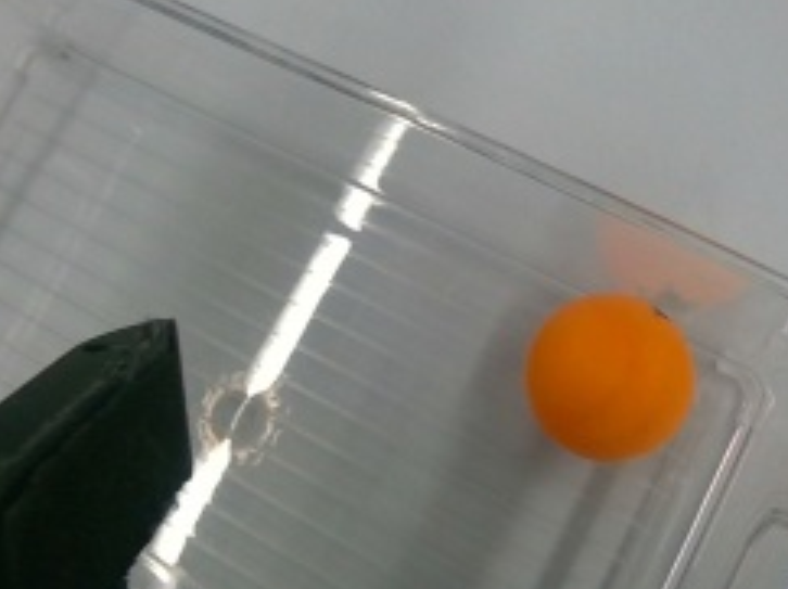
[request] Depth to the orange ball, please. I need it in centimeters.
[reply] 15.8 centimetres.
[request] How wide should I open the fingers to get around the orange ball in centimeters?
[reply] 3.8 centimetres.
